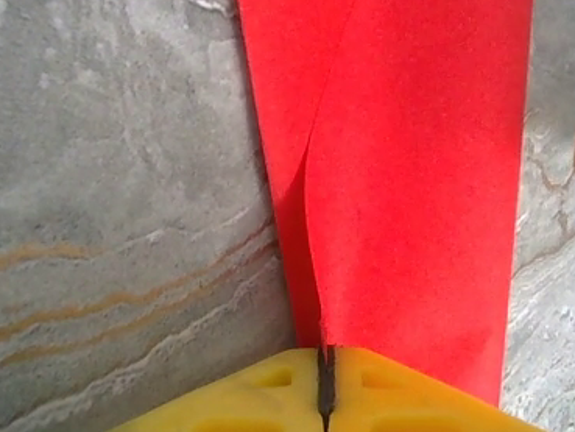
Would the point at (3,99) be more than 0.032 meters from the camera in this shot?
yep
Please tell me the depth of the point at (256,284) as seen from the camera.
0.091 meters
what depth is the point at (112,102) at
0.072 meters
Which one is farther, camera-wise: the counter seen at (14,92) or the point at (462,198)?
the point at (462,198)
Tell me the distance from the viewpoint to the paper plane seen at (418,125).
0.106 meters
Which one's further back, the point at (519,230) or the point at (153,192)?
the point at (519,230)
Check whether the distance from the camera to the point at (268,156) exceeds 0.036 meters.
yep
